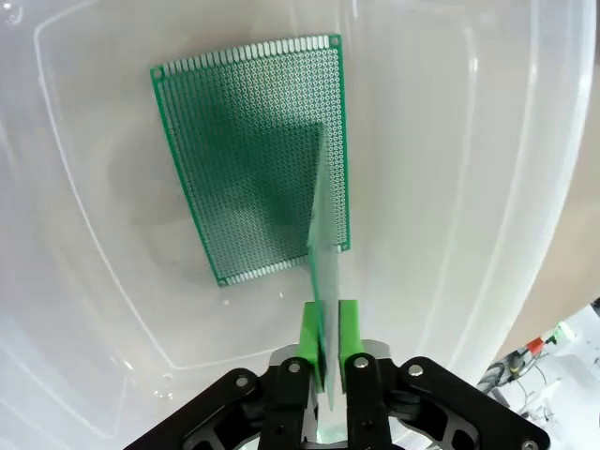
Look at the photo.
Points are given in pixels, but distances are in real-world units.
Operator: From the spot at (58, 76), how far is the spot at (349, 292)?
Robot: 8.2in
Operator: Find the depth of the spot at (185, 58).
Robot: 4.8in
Operator: How far from the spot at (296, 270) is the spot at (185, 58)?
Robot: 5.2in
Operator: In terms of distance to the camera, which is greater: the spot at (349, 292) or the spot at (58, 76)?
Robot: The spot at (349, 292)
Operator: Depth reading at the spot at (135, 129)?
Robot: 5.3in
Operator: How far does the camera sit from the spot at (247, 310)?
Robot: 8.3in
